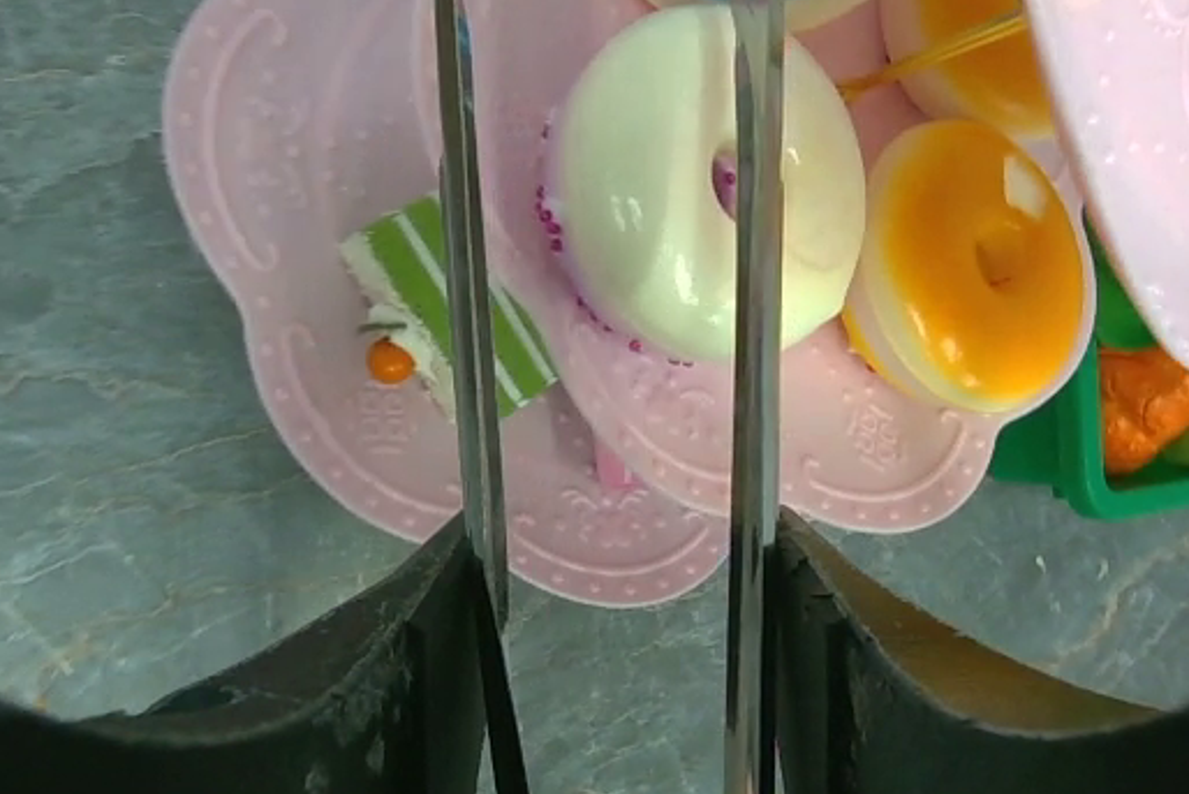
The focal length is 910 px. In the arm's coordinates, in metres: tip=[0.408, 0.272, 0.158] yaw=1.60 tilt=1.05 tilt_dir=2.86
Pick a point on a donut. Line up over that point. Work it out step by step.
Donut: at (634, 197)
Going straight down, the gripper lands at: (405, 515)
Offset right in the picture ~ 0.005 m
Offset up in the picture ~ 0.057 m
Picture right, in the arm's axes = (cos(yaw), sin(yaw)) = (cos(1.60), sin(1.60)) = (-0.029, 1.000)
Picture up, in the arm's axes = (-sin(yaw), cos(yaw)) = (-1.000, -0.029)
Move = offset right * picture right + offset up * picture up = 0.005 * (-0.029, 1.000) + 0.057 * (-1.000, -0.029) = (-0.057, 0.003) m
Goal = tip + move = (0.408, 0.272) + (-0.057, 0.003) = (0.351, 0.275) m
Distance to move = sqrt((-0.057)**2 + 0.003**2) = 0.057 m
Lined up to begin with (within 0.02 m)? 0.057 >= 0.02, so no
